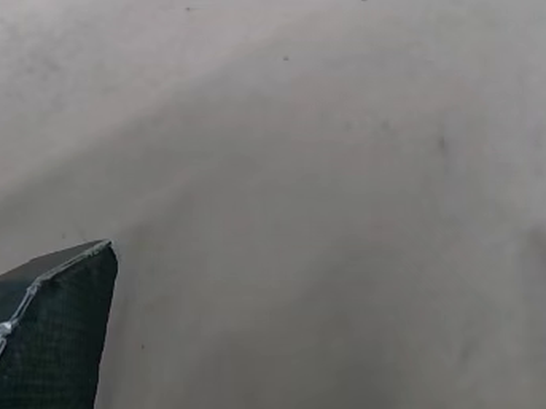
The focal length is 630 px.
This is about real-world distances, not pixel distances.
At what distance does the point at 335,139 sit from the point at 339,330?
0.138 ft

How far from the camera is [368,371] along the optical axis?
9.5cm

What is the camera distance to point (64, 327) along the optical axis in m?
0.08

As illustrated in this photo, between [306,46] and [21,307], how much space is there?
9.6cm

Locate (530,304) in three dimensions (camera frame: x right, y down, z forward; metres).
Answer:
(0.041, 0.016, 0.099)

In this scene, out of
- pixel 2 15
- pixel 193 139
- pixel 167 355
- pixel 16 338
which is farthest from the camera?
pixel 2 15

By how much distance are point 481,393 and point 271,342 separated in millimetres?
32

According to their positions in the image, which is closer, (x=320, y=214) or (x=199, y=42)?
(x=320, y=214)

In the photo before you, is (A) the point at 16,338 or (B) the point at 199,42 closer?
(A) the point at 16,338

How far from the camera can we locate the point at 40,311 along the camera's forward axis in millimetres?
76

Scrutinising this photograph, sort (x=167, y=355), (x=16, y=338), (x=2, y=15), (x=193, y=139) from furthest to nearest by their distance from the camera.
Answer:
1. (x=2, y=15)
2. (x=193, y=139)
3. (x=167, y=355)
4. (x=16, y=338)

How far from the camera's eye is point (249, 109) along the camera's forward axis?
5.29 inches

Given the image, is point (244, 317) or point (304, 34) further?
point (304, 34)

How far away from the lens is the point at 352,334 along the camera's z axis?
0.10m

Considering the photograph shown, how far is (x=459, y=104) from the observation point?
0.13 metres

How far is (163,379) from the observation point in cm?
9.5

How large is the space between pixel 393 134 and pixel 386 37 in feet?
0.11

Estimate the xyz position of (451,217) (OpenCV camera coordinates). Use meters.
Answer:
(0.032, 0.002, 0.112)

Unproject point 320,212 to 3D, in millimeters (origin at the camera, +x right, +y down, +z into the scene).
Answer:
(9, 1, 119)

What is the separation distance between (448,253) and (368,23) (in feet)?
0.24

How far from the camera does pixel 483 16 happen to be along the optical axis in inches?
6.03

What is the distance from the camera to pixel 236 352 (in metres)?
0.10
